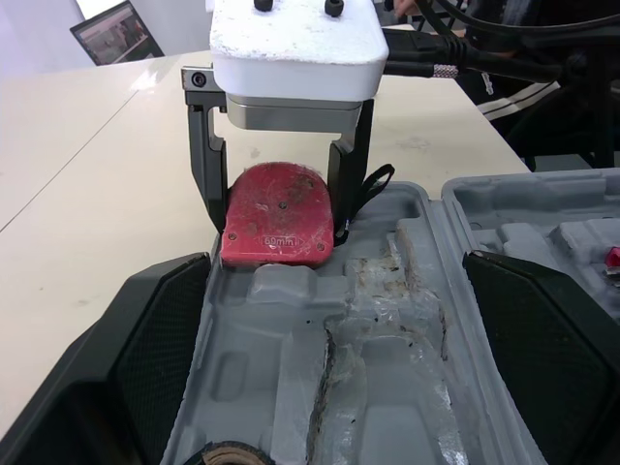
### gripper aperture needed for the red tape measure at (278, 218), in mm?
About 55 mm across.

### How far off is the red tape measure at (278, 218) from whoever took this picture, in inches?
Depth: 7.8 in.

